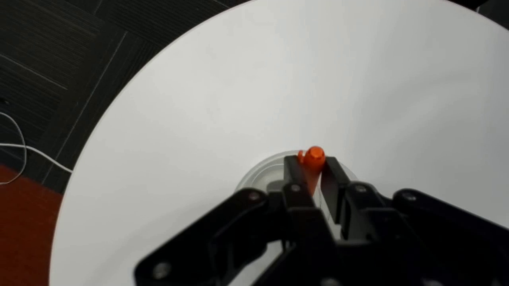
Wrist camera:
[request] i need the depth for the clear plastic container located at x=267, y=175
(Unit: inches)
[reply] approximately 11.4 in
